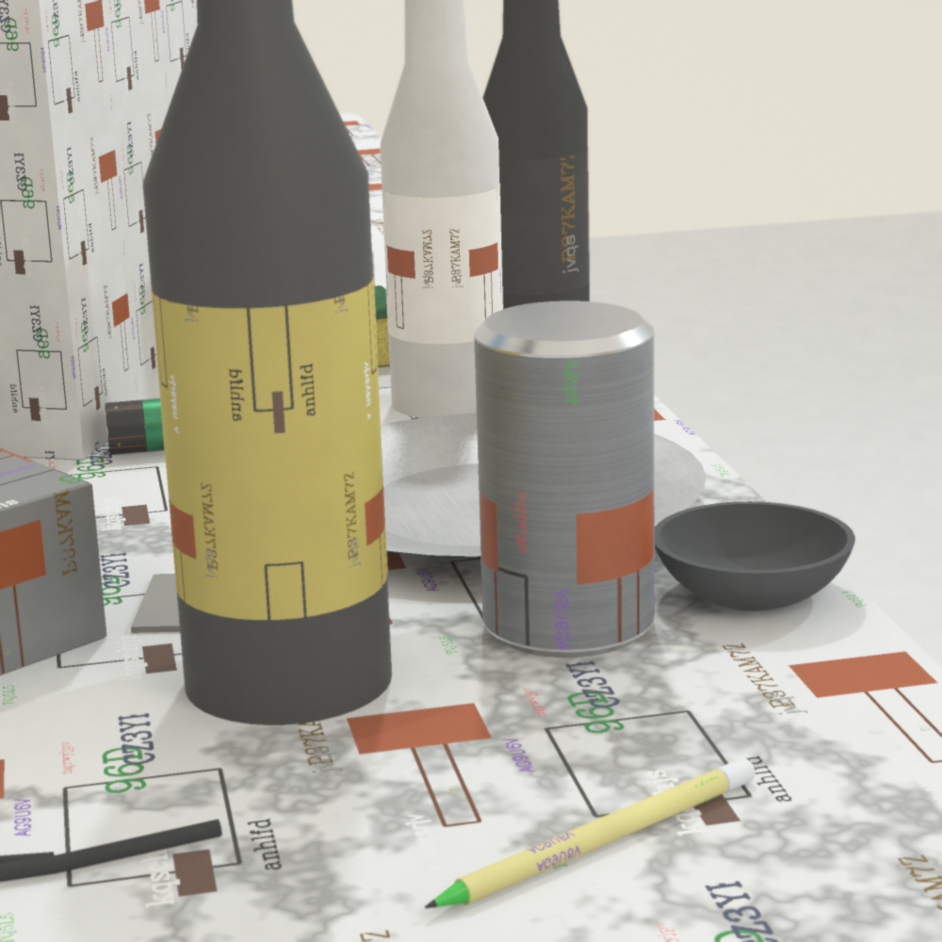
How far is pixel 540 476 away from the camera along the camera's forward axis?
729mm

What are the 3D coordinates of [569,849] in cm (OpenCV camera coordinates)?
(3.0, 11.4, 60.9)

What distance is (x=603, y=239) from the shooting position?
5.62m

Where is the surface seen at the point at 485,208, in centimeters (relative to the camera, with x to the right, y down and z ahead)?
(0.7, -13.2, 101.5)

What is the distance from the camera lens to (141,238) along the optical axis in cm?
105.1

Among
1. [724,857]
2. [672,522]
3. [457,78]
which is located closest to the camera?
[724,857]

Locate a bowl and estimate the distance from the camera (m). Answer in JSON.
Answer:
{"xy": [754, 548], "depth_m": 0.831}

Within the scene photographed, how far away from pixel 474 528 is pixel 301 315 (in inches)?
9.14

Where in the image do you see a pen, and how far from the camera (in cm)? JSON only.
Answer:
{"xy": [594, 835], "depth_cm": 61.5}

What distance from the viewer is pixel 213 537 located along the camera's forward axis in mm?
691

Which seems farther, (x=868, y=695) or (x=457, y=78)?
(x=457, y=78)

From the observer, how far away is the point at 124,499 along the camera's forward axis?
0.94 metres

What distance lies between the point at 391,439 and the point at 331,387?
11.50 inches

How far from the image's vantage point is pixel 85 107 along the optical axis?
0.98 meters

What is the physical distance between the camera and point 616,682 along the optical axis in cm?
73.3

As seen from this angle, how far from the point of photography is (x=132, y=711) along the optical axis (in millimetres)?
722

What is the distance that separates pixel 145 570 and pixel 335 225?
0.24m

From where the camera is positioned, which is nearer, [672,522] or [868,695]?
[868,695]

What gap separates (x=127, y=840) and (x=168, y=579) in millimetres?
224
